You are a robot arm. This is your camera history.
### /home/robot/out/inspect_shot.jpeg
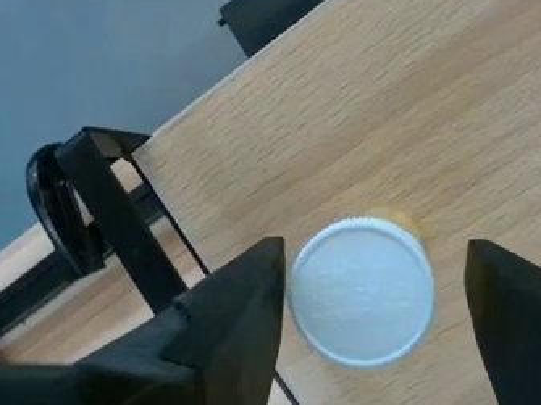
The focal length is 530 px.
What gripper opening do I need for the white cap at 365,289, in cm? 2.4
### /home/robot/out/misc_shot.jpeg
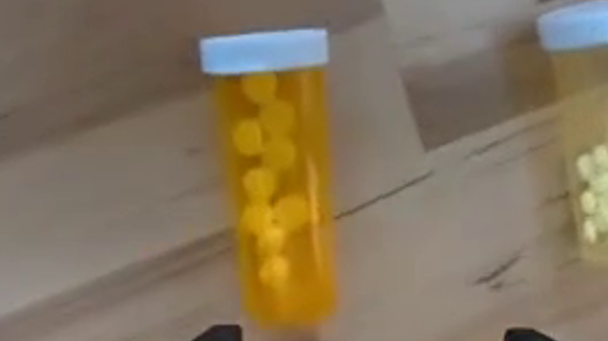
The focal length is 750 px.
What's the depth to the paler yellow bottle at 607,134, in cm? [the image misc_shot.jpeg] 18.7
